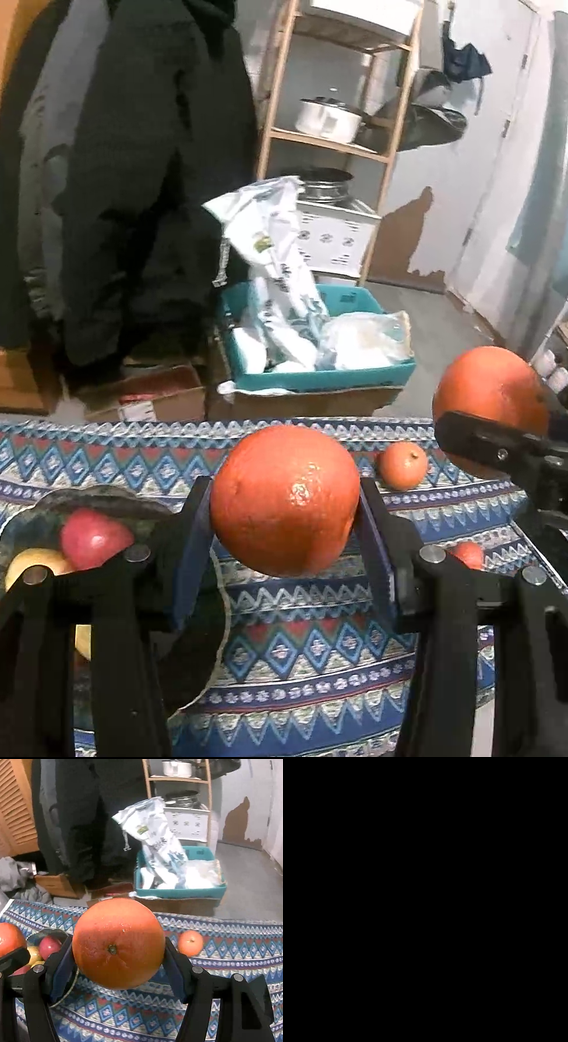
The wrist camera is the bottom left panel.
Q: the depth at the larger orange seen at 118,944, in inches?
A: 3.1 inches.
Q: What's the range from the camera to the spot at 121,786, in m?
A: 0.466 metres.
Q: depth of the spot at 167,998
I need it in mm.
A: 287 millimetres.
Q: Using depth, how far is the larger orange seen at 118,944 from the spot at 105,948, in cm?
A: 0.8 centimetres.
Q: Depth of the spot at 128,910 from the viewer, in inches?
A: 3.6 inches.
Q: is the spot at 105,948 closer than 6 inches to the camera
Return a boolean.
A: True
